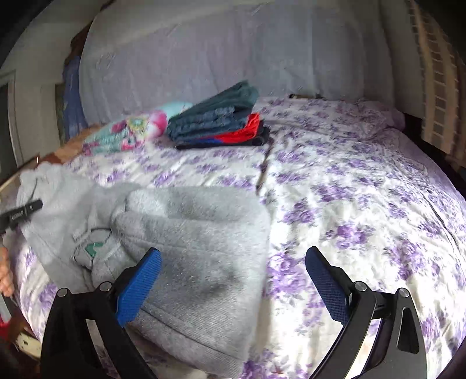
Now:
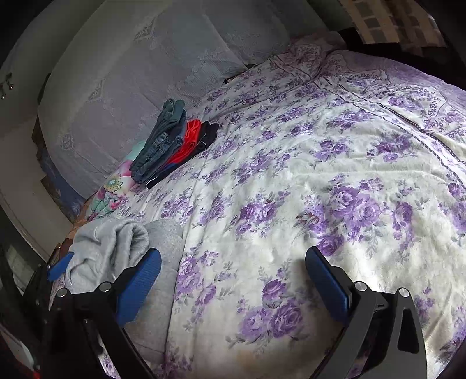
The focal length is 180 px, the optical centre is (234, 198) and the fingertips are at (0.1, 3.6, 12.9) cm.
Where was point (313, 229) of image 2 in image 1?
[394, 261]
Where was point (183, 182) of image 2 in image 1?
[243, 167]
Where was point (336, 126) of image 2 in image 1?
[397, 196]
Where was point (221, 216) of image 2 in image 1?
[313, 224]
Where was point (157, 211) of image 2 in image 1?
[208, 180]
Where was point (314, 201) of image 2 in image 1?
[392, 242]
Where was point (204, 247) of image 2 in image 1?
[302, 248]
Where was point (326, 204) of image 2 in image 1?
[399, 248]
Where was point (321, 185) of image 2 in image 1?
[395, 234]
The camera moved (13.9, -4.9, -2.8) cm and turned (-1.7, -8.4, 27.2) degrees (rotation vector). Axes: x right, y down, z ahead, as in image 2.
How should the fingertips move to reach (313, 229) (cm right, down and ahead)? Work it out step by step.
Same point in image 1: (394, 261)
Lens distortion: too large to triangulate
Depth ≈ 12.5 cm
Right of the camera ≈ 6.0 cm
Down from the camera ≈ 2.3 cm
From the fingertips = (right, down, depth) − fingertips = (6.0, 2.3, 12.5) − (0.1, 3.6, 12.9) = (5.9, -1.3, -0.4) cm
Between the fingers? no
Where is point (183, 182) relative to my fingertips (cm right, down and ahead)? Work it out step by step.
Same point in image 1: (243, 167)
Lens distortion: small
Without the rotation = (243, 167) rotated by (1.7, 8.4, -27.2) degrees = (252, 154)
Parallax in x = 252 − 183 = 69 px
Pixels from centre = 252 − 234 = 18 px
Depth = (focal length × move right − pixels from centre × move ahead) / parallax = (180 × 13.9 − 18 × (-2.8)) / 69 = (2502 − (-50.4)) / 69 = 2552.4 / 69 = 37.0 cm
Right of the camera ≈ -10.9 cm
Down from the camera ≈ -3.4 cm
From the fingertips = (right, down, depth) − fingertips = (-10.9, -3.4, 37.0) − (0.1, 3.6, 12.9) = (-11.0, -7.0, 24.1) cm
Between the fingers? no
